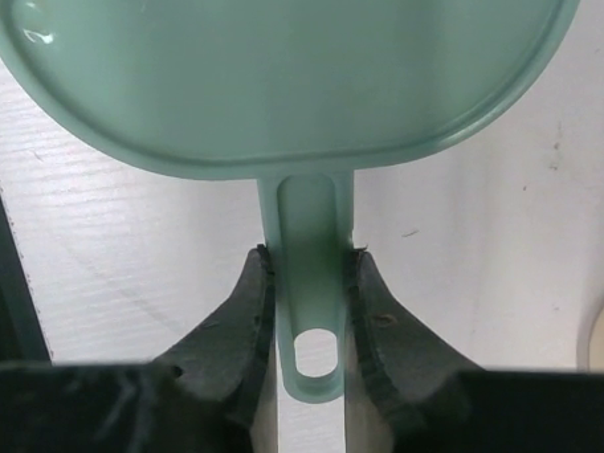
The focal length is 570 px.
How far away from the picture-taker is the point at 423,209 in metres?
0.250

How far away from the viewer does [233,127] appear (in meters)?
0.120

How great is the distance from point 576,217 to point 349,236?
0.160 m

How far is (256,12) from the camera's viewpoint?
0.350 feet

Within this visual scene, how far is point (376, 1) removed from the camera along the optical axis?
108mm

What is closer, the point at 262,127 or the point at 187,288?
the point at 262,127

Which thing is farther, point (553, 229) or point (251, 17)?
point (553, 229)

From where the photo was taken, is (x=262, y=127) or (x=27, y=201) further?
(x=27, y=201)

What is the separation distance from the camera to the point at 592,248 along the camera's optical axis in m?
0.260

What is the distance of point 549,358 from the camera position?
0.909 ft

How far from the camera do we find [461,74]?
11.8 centimetres

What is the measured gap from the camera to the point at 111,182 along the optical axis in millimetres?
240

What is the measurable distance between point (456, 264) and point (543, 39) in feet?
0.511

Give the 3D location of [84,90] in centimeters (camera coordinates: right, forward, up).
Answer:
(-4.3, 11.4, 2.7)

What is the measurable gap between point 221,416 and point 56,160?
21.4cm

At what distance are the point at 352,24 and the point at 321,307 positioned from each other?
72mm

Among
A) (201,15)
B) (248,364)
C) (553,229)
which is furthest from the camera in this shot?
(553,229)

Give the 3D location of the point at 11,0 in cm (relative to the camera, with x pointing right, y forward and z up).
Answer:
(-5.3, 10.2, 4.1)

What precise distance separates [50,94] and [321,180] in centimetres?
6.0

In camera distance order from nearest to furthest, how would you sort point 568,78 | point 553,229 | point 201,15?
point 201,15 < point 568,78 < point 553,229

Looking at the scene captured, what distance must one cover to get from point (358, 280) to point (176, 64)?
2.21 inches

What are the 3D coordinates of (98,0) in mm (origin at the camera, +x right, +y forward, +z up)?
(-37, 103, 41)

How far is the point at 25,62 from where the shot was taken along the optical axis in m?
0.109
